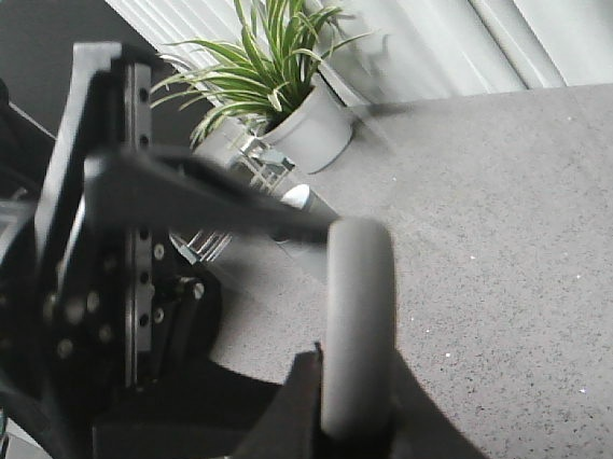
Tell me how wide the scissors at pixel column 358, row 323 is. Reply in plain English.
About 1.1 cm, judging by the image.
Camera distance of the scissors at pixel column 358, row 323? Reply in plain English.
Approximately 8.2 cm.
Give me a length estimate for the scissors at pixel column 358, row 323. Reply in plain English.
I'd put the scissors at pixel column 358, row 323 at 3.6 cm.
